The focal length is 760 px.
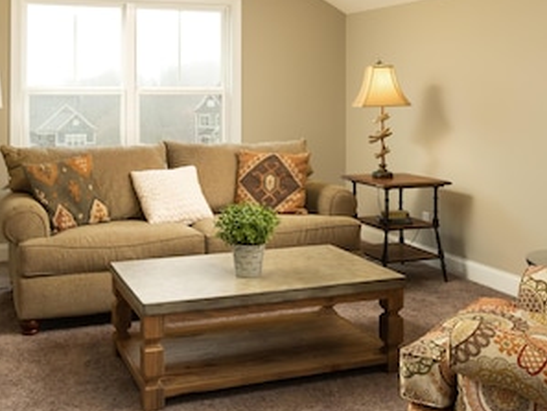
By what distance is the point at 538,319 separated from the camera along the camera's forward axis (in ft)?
8.78

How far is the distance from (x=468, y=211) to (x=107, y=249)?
2.52 meters

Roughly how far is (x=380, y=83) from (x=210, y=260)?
82.2 inches

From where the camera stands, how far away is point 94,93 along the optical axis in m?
5.82

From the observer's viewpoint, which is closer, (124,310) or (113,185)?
(124,310)

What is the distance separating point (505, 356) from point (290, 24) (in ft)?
15.4

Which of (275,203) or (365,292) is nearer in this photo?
(365,292)

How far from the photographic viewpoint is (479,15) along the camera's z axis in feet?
16.7

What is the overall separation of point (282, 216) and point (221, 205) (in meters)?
0.45

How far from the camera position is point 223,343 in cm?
356

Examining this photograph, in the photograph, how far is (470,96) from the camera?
519 centimetres

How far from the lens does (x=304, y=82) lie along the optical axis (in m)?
6.45

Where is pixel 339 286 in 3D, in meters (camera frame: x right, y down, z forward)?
(0.29, 0.36, 3.36)

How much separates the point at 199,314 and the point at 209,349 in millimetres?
332

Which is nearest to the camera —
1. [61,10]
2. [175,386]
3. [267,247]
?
[175,386]

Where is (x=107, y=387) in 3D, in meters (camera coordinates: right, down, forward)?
(-0.72, 0.79, 3.21)

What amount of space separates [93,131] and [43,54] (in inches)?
27.2

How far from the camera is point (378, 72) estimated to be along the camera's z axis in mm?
5234

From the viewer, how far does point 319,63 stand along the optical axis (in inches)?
255

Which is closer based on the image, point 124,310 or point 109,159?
point 124,310

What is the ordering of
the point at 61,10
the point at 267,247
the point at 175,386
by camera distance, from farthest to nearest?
the point at 61,10 > the point at 267,247 > the point at 175,386

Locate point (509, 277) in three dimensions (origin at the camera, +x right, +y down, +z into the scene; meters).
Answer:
(1.47, 0.46, 4.90)

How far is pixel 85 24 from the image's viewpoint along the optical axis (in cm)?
577
